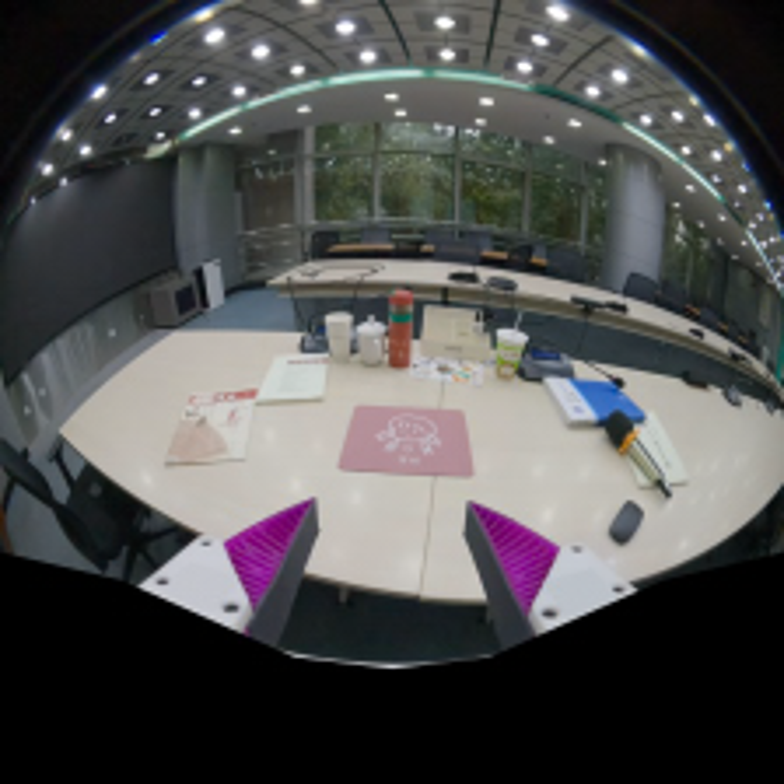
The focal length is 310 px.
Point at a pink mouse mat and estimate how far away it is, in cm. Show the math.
Position in the image: (407, 439)
Opposite edges: (344, 441), (467, 441)
Size in pixels = 467 - 344 = 123 px
Actual size: about 26.0 cm
Depth = focal length * actual size / size in pixels = 310 * 26.0 / 123 = 65.5 cm
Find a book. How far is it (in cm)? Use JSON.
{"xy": [218, 428], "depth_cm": 64.4}
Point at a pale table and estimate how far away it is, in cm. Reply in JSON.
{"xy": [351, 526], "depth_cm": 45.8}
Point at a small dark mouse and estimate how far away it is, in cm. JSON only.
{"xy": [628, 523], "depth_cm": 39.1}
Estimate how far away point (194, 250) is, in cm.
362.8
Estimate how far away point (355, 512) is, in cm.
48.2
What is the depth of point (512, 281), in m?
1.866
